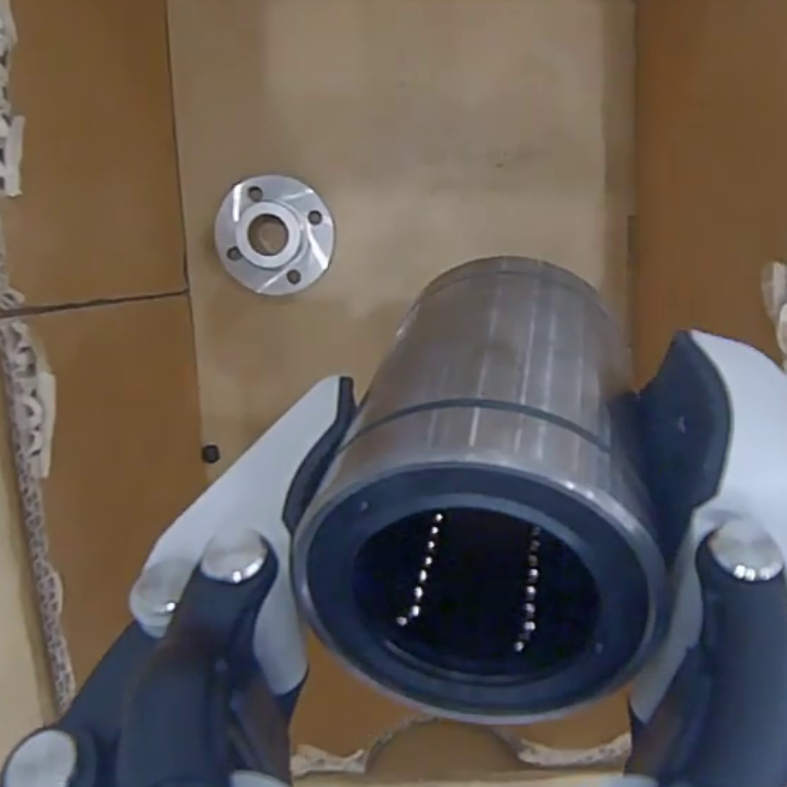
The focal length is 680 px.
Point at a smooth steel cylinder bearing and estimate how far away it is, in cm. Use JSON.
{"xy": [476, 553], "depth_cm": 11.2}
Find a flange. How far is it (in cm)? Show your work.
Position in the image: (276, 226)
Endpoints: (215, 235), (334, 235)
Size in the image = 334 − 215 = 119 px
True size ≈ 5.5 cm
Depth = focal length × true size ÷ size in the image = 680 × 5.5 ÷ 119 = 31.4 cm
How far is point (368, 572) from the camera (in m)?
0.100
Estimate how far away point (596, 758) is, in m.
0.214
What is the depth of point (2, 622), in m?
0.190
